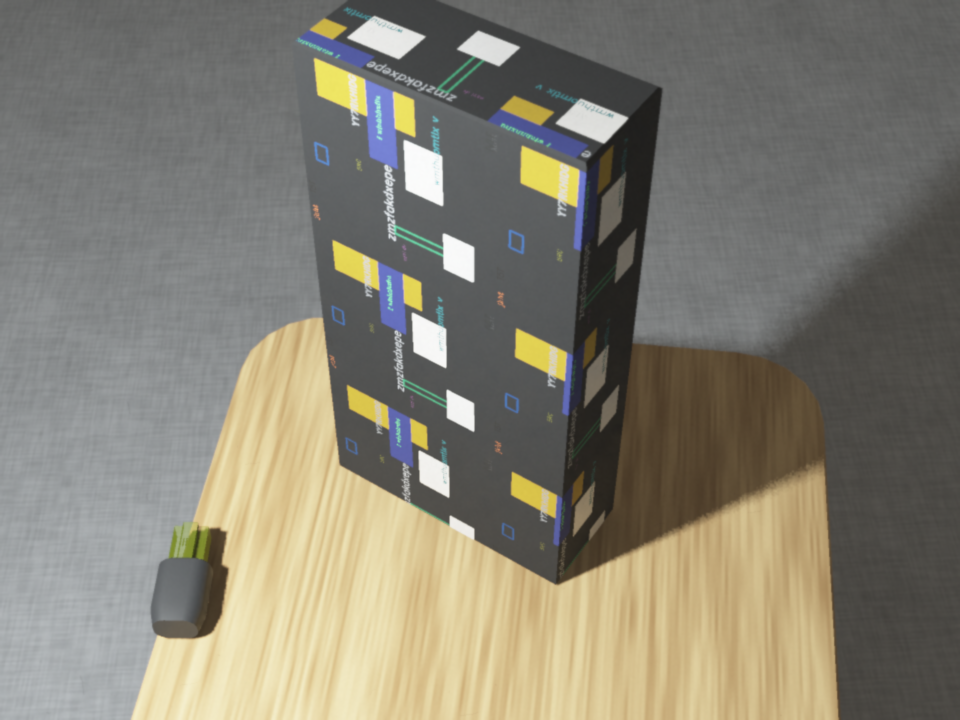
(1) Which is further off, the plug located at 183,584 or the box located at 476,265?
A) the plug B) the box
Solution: A
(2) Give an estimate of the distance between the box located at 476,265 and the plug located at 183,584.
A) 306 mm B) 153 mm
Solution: B
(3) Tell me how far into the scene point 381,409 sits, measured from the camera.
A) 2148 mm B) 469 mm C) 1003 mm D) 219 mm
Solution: B
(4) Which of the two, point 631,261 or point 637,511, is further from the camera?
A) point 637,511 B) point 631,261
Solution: A
